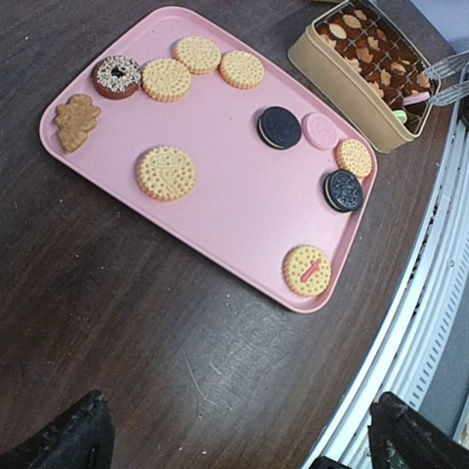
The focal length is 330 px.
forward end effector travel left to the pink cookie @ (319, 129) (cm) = 29.7
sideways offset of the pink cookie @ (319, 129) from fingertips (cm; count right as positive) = 8.5
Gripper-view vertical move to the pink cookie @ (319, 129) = up
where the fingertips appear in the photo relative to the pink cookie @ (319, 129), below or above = below
